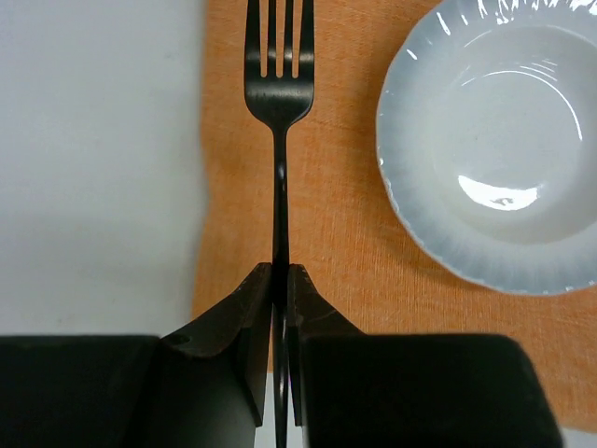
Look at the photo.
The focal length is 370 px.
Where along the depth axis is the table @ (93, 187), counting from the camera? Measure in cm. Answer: 23.9 centimeters
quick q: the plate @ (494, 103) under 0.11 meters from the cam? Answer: No
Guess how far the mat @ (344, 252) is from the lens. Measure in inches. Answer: 8.9 inches
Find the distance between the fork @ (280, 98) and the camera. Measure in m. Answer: 0.136 meters
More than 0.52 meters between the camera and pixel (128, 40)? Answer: No
